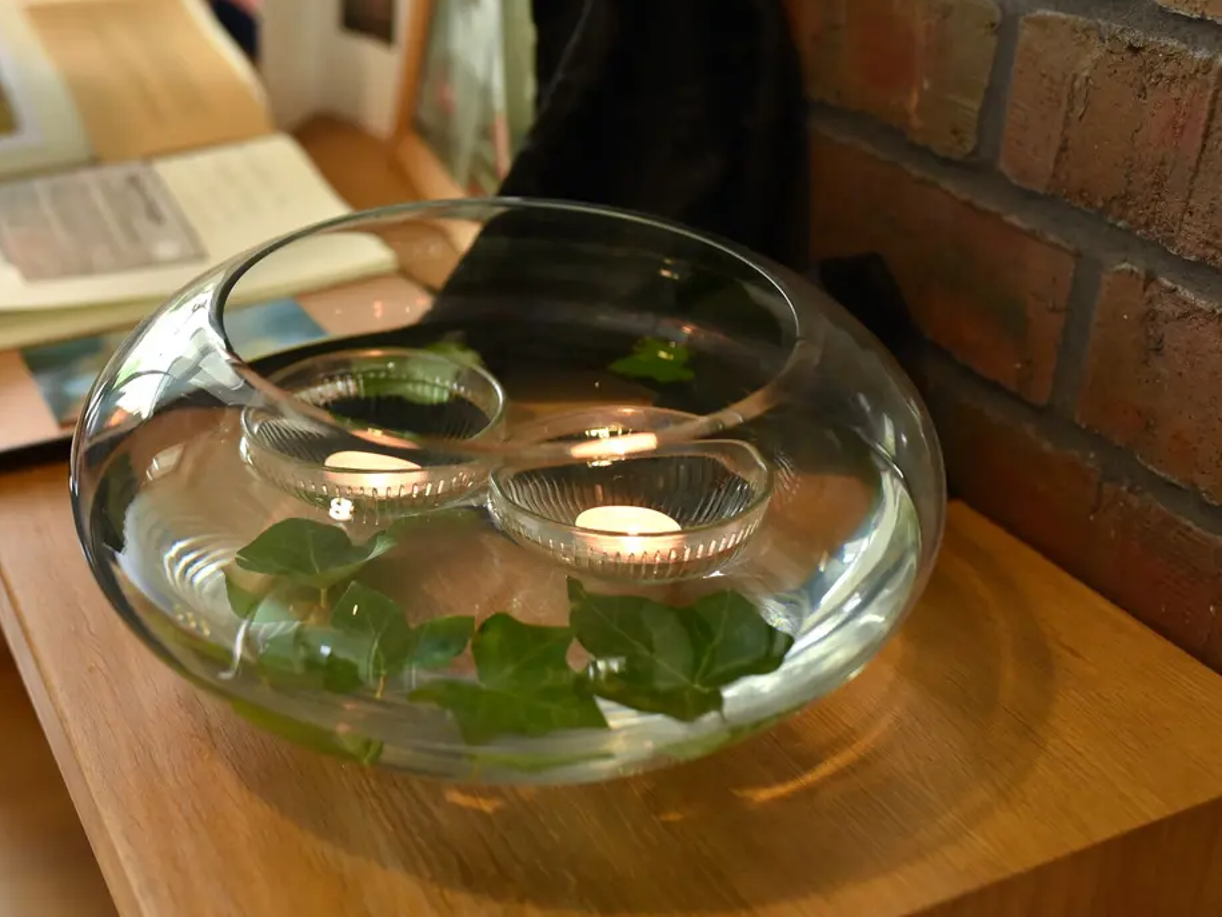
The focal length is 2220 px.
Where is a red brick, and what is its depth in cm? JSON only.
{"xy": [949, 263], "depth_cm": 87.0}
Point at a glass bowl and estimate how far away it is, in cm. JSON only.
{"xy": [510, 487], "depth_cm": 75.9}
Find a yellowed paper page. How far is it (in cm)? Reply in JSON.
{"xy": [95, 234], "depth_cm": 107.3}
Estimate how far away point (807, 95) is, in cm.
91.6
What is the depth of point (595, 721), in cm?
70.2
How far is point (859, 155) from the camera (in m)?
0.898
